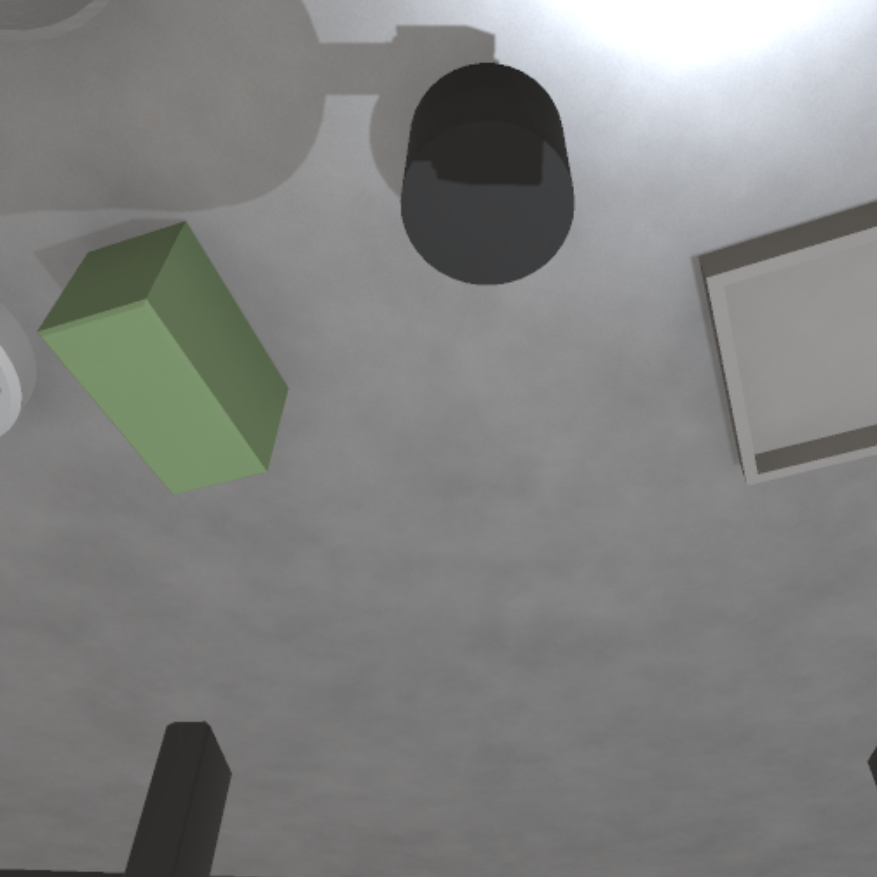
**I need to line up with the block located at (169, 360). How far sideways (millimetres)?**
The left/right displacement of the block located at (169, 360) relative to the tool tip is 116 mm to the left.

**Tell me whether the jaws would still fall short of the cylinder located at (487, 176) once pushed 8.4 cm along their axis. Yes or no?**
yes

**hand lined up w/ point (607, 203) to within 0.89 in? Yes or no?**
no

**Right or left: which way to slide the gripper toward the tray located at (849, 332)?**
Aligning the TCP with the tray located at (849, 332) requires a shift to the right.

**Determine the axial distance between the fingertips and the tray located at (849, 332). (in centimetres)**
Depth-wise, along the approach, the tray located at (849, 332) lies in front of the fingers by 22.7 cm.

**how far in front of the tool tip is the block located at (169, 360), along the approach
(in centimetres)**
The approach-axis offset between the TCP and the block located at (169, 360) is 17.6 cm.

